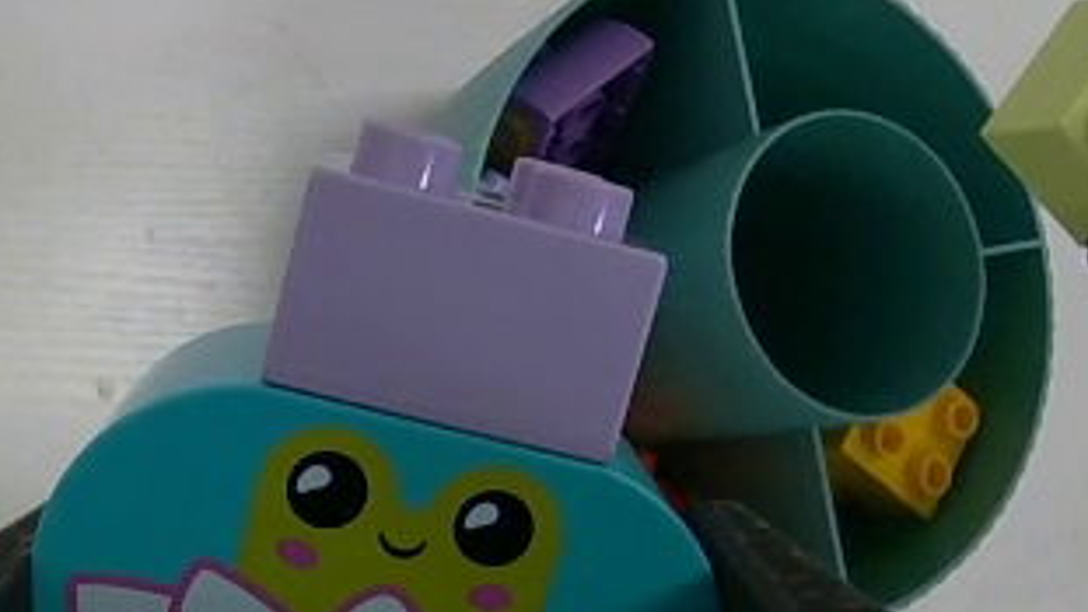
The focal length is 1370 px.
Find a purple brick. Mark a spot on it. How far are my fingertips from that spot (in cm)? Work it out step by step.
Where the fingertips would meet: pixel (390, 529), depth ≈ 14.9 cm
Purple brick: pixel (453, 309), depth ≈ 11.6 cm
Forward = object depth - fingertip depth = 11.6 - 14.9 = -3.3 cm
Right of the fingertips ≈ 0.7 cm
Down from the fingertips ≈ -2.2 cm
Distance = √(forward² + right² + down²) = √((-3.3)² + 0.7² + (-2.2)²) = 4.0 cm
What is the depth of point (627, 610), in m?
0.122
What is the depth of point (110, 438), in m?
0.116
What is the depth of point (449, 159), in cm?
11.5
